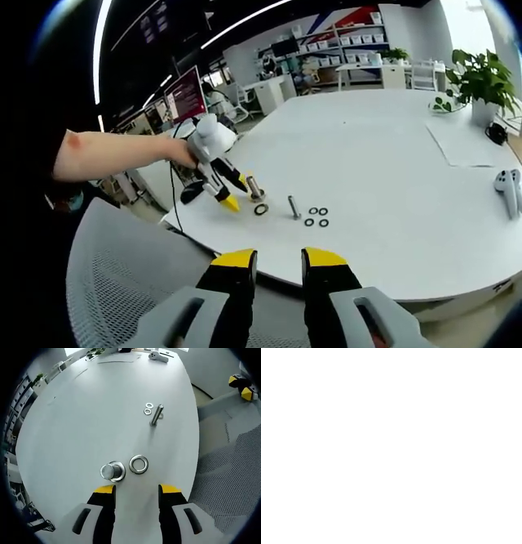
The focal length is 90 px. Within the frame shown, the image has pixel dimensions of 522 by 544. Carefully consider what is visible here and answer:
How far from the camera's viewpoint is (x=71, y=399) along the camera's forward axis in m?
0.202

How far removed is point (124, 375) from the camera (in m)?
0.242

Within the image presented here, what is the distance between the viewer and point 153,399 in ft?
0.677

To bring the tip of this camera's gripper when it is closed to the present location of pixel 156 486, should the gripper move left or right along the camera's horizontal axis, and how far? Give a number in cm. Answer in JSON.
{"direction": "right", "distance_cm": 4.2}

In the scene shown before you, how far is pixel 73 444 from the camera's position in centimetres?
16.2

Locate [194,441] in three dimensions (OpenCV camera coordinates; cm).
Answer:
(14.8, -1.5, 18.0)

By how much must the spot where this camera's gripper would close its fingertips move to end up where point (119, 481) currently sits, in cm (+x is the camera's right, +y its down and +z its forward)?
(-2.8, 1.3, 2.4)

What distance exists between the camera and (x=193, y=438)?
18.2 cm

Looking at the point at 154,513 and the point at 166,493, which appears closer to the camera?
the point at 166,493

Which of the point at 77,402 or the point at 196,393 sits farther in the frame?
the point at 196,393

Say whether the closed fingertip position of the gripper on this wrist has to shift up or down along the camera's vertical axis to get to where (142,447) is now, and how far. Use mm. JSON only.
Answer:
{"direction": "up", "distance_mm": 50}

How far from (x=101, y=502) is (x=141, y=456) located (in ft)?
0.371

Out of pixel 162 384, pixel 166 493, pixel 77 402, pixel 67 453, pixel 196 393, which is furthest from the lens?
pixel 196 393

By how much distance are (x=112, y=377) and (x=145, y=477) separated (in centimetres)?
34.3

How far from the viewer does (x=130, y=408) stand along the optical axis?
19.4 cm

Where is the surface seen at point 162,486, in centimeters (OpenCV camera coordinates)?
(3.3, 4.9, 9.5)

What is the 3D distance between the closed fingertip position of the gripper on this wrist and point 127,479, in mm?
31

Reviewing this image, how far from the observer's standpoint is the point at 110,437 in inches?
6.74

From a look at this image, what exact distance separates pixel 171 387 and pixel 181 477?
0.946 ft

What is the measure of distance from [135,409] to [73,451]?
0.578 feet

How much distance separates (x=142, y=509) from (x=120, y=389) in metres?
0.310

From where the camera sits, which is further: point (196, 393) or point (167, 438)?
point (196, 393)

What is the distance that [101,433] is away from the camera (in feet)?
0.565

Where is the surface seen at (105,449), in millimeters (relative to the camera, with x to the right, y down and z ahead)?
(-60, 5, 164)

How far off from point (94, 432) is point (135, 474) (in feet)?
0.396

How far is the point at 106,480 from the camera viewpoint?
0.485ft

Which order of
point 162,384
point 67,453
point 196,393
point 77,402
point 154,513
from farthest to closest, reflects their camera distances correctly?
point 196,393
point 162,384
point 77,402
point 67,453
point 154,513
